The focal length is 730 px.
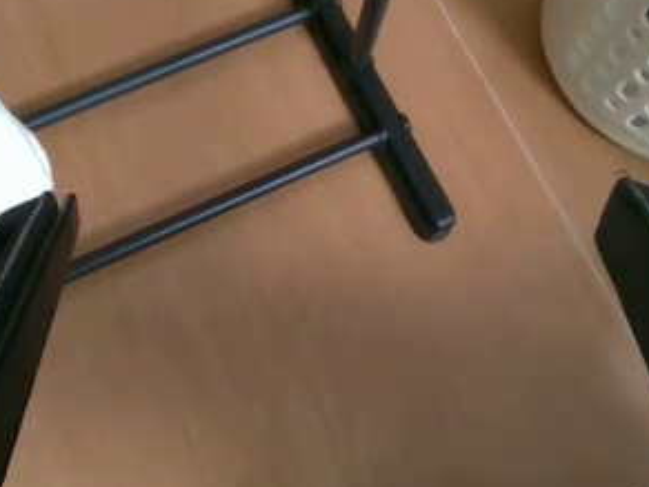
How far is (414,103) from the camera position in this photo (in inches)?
31.64

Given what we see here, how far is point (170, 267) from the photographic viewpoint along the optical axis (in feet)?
2.405

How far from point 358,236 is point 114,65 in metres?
0.325

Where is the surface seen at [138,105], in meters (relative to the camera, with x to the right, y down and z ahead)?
(-0.200, -0.148, 0.772)

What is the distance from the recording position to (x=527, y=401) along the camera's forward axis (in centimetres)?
73.1

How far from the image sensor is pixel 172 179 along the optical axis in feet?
2.477

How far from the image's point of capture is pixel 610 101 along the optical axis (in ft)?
2.443

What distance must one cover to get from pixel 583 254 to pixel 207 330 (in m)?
0.394

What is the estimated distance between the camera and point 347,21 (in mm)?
819

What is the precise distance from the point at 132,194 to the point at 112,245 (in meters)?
0.061

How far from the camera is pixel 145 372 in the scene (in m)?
0.706

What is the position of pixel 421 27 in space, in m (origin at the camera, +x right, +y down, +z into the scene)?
(0.107, -0.243, 0.829)

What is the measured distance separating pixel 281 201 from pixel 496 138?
24.5 centimetres

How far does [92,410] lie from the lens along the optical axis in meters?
0.692

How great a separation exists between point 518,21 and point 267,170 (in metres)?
0.339

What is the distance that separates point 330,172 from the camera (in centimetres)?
77.4

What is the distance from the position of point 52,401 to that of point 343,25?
487 mm

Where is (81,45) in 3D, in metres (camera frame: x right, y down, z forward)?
(-0.268, -0.218, 0.786)
